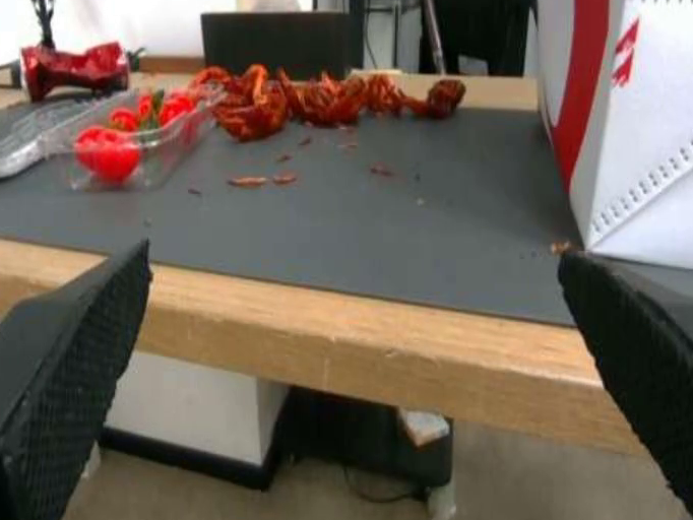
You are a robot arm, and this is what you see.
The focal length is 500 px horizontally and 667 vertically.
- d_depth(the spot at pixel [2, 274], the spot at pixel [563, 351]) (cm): 4.3
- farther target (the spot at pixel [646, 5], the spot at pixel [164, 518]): spot at pixel [164, 518]
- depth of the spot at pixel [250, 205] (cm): 34.2
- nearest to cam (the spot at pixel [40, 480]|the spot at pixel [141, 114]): spot at pixel [40, 480]
